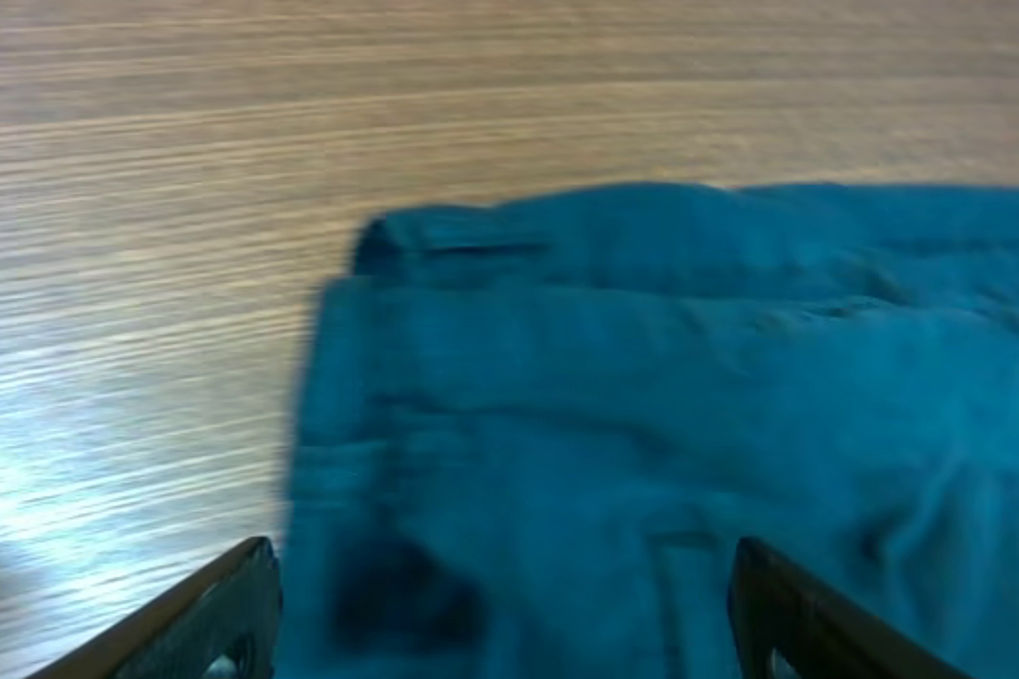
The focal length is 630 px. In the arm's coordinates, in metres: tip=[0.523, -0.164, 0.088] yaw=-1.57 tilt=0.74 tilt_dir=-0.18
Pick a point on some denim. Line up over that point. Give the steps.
Denim: at (704, 387)
Where the gripper would land: (451, 545)
Error right in the image ≈ 0.085 m
Error up in the image ≈ 0.052 m
Image right, in the arm's axes = (cos(yaw), sin(yaw)) = (cos(-1.57), sin(-1.57)) = (0.001, -1.000)
Image up, in the arm's axes = (-sin(yaw), cos(yaw)) = (1.000, 0.001)
Move = error right × image right + error up × image up = 0.085 × (0.001, -1.000) + 0.052 × (1.000, 0.001) = (0.052, -0.085) m
Target = tip + move = (0.523, -0.164) + (0.052, -0.085) = (0.575, -0.249) m
Length of the move = √(0.052² + (-0.085)²) = 0.100 m
Lined up to begin with (within 0.02 m)? 0.100 ≥ 0.02, so no
